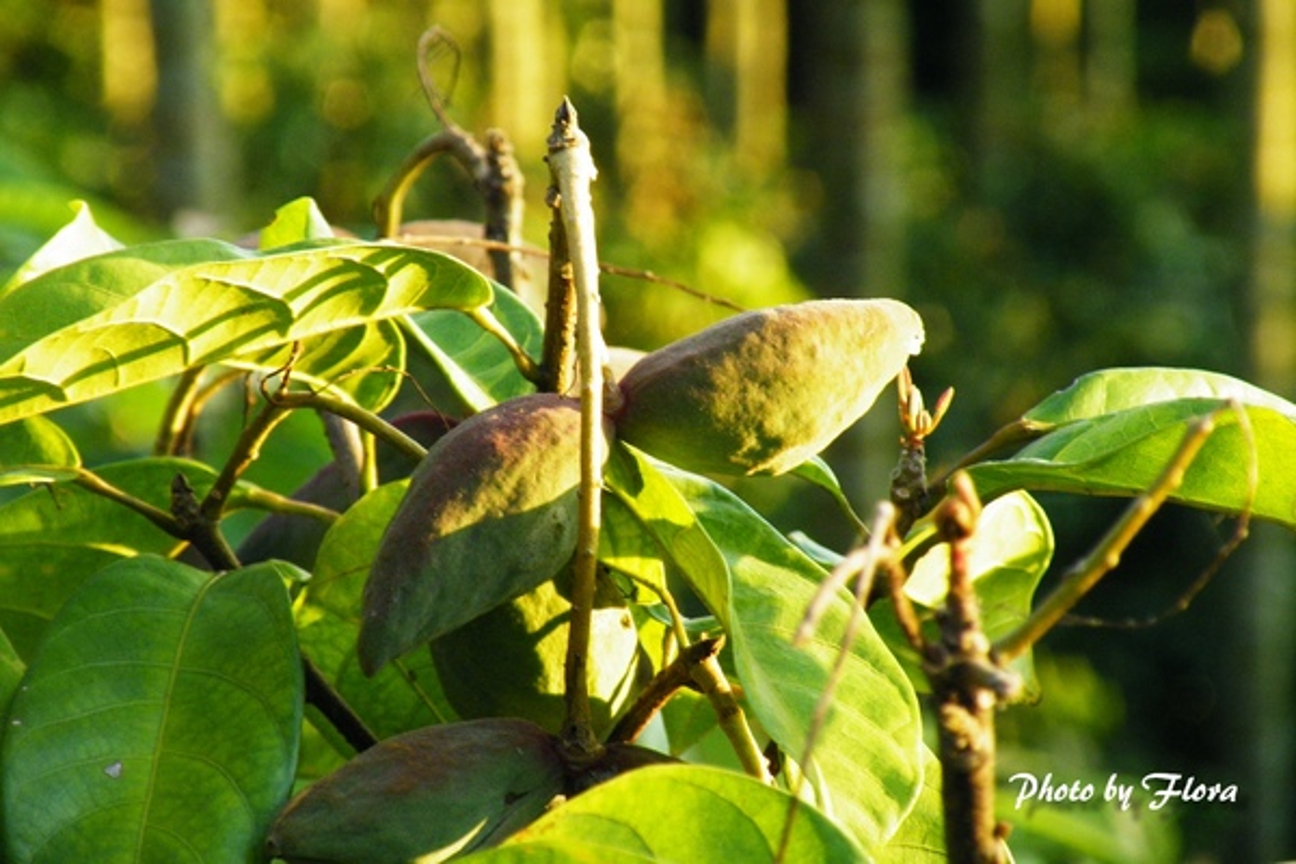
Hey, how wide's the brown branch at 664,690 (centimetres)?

I'd estimate 0.6cm.

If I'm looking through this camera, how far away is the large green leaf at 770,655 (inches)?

I'd estimate 24.3in.

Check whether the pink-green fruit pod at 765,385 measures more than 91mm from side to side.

no

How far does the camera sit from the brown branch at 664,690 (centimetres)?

It's roughly 62.9cm from the lens.

